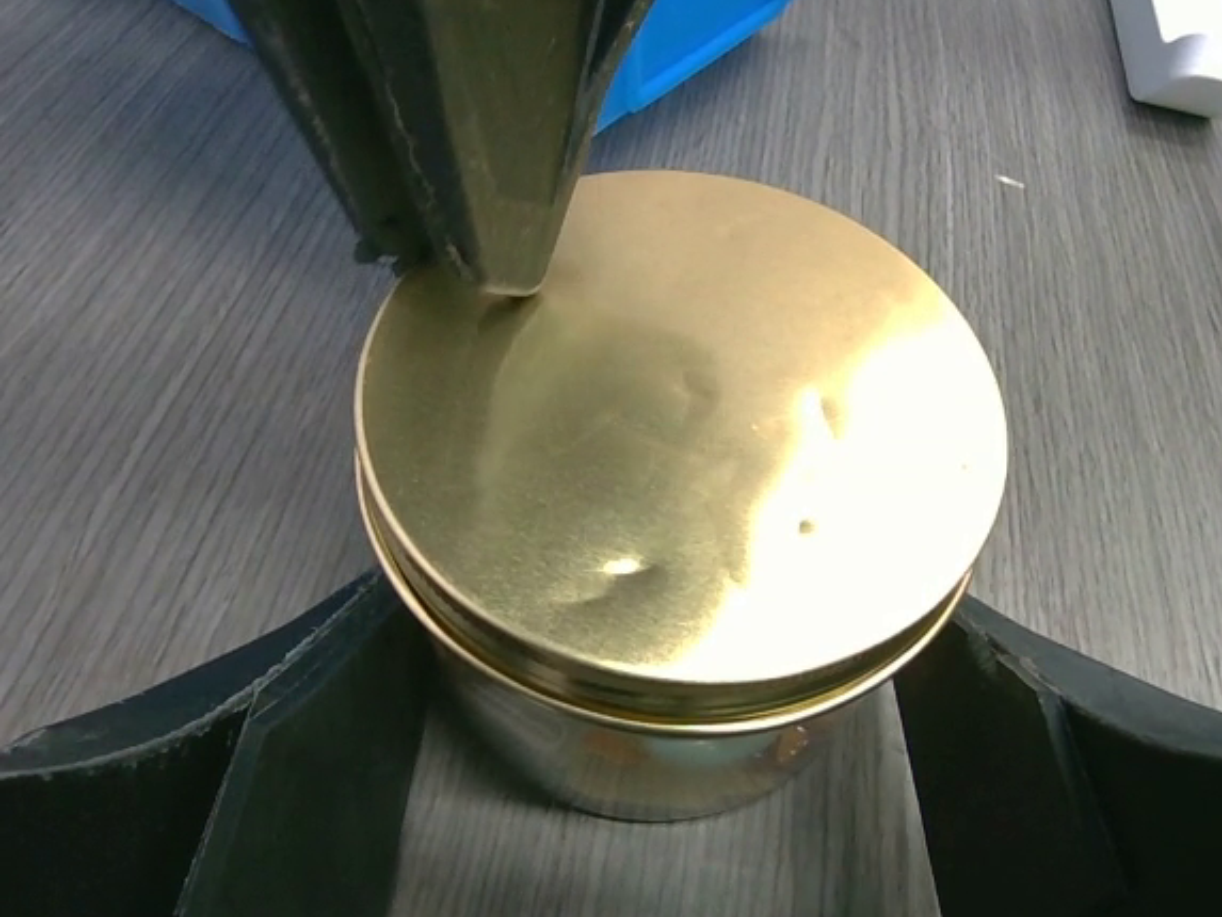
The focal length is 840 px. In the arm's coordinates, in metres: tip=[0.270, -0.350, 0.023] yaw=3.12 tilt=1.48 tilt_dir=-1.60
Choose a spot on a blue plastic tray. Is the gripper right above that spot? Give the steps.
Blue plastic tray: pixel (713, 5)
Spot straight below the gripper: (665, 580)
Gap right in the picture ≈ 0.009 m
Gap up in the picture ≈ 0.148 m
Picture right, in the arm's axes = (cos(yaw), sin(yaw)) = (cos(3.12), sin(3.12)) = (-1.000, 0.022)
Picture up, in the arm's axes = (-sin(yaw), cos(yaw)) = (-0.022, -1.000)
Move = gap right · picture right + gap up · picture up = 0.009 · (-1.000, 0.022) + 0.148 · (-0.022, -1.000) = (-0.012, -0.148) m
Target = tip + move = (0.270, -0.350) + (-0.012, -0.148) = (0.258, -0.498) m
Distance to move = √((-0.012)² + (-0.148)²) = 0.148 m
Lined up (within 0.02 m)? 0.148 ≥ 0.02, so no
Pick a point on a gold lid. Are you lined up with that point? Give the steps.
Gold lid: pixel (689, 483)
Spot straight below the gripper: (665, 580)
Gap right in the picture ≈ -0.002 m
Gap up in the picture ≈ -0.016 m (measured parallel to the ground, though from here the point appears above the landing spot)
Picture right, in the arm's axes = (cos(yaw), sin(yaw)) = (cos(3.12), sin(3.12)) = (-1.000, 0.022)
Picture up, in the arm's axes = (-sin(yaw), cos(yaw)) = (-0.022, -1.000)
Move = gap right · picture right + gap up · picture up = -0.002 · (-1.000, 0.022) + (-0.016) · (-0.022, -1.000) = (0.002, 0.016) m
Target = tip + move = (0.270, -0.350) + (0.002, 0.016) = (0.272, -0.334) m
Distance to move = √(0.002² + 0.016²) = 0.016 m
Lined up (within 0.02 m)? 0.016 < 0.02, so yes
